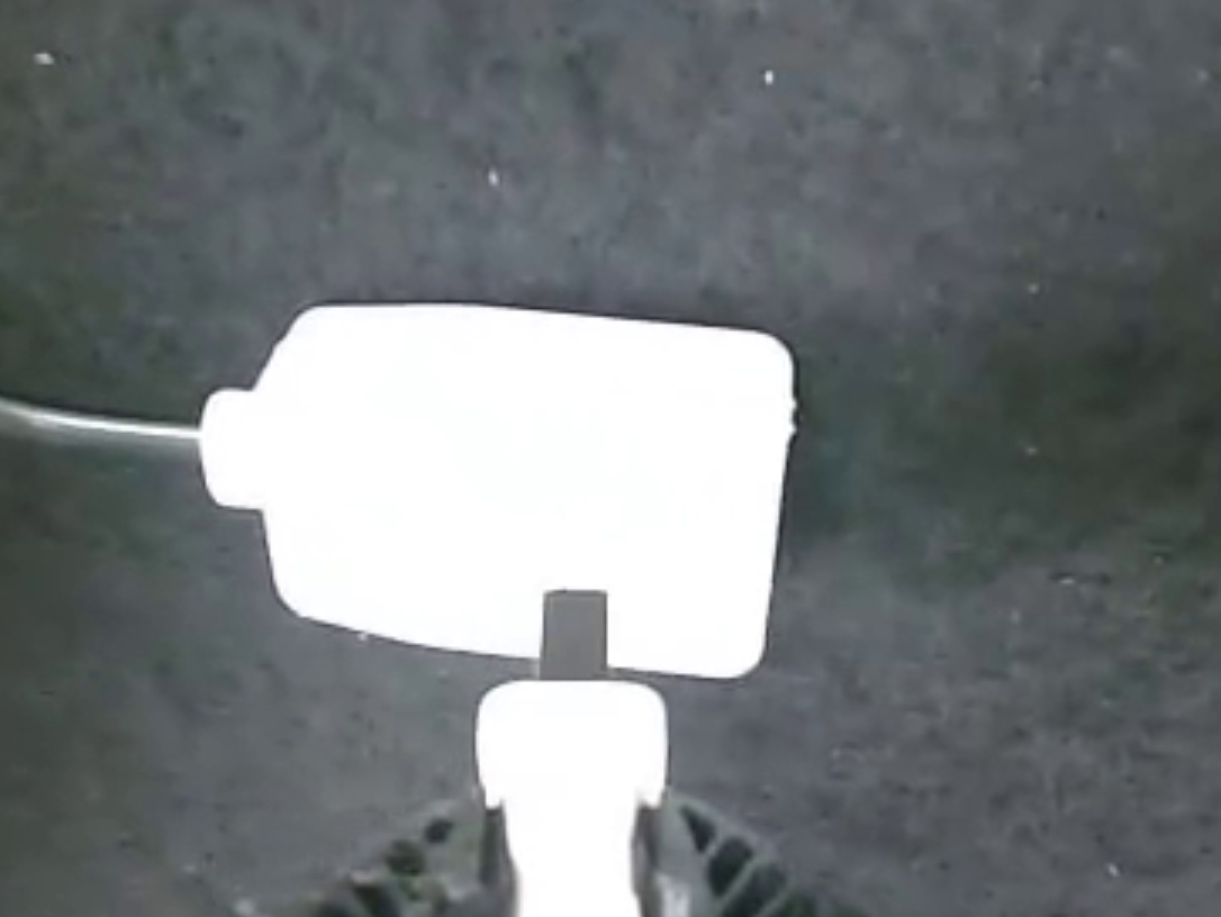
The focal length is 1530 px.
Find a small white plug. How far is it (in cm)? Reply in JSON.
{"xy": [568, 834], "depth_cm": 12.9}
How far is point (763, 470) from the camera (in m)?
0.137
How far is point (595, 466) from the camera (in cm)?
13.8
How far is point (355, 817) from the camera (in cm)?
19.3
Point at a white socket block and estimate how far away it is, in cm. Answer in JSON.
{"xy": [524, 493], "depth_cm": 13.9}
